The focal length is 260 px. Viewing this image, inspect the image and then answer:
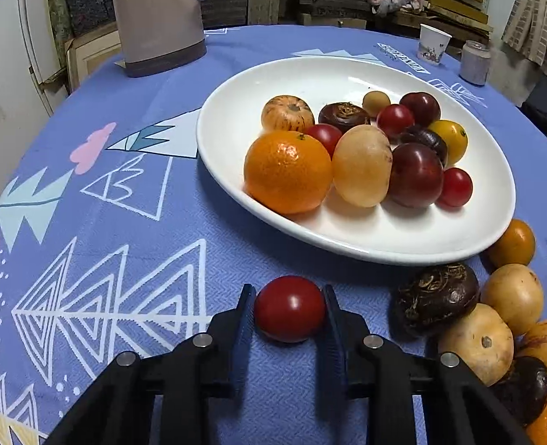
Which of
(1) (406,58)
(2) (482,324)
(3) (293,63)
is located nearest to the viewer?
(2) (482,324)

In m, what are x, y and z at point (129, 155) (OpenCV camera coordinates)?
(-0.133, -0.062, 0.206)

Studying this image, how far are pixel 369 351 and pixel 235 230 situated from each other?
0.107 metres

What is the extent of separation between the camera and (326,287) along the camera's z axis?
0.386 feet

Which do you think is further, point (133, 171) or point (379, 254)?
point (133, 171)

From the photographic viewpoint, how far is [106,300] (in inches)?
4.93

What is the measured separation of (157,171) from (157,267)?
3.44 inches

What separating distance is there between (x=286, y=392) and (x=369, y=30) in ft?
5.272

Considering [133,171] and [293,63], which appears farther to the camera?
[293,63]

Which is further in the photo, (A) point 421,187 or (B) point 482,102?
(B) point 482,102

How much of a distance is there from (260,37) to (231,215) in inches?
18.05

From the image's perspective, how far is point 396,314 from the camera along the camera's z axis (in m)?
0.111

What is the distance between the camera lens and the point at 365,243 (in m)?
0.137

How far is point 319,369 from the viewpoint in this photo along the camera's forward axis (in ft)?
0.346

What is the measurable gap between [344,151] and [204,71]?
0.993 feet

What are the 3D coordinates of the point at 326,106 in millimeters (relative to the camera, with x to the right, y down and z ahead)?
(41, -92, 188)

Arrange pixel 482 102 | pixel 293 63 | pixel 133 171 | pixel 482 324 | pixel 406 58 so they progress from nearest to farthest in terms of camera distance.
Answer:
pixel 482 324 < pixel 133 171 < pixel 293 63 < pixel 482 102 < pixel 406 58

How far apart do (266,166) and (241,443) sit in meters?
0.130

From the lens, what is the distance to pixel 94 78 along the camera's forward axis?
0.373 meters

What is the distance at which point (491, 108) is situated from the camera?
0.296 m

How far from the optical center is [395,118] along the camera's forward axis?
0.177 meters

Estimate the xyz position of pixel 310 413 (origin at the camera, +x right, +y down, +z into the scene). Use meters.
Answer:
(0.015, 0.086, 0.092)

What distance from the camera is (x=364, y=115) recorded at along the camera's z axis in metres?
0.181
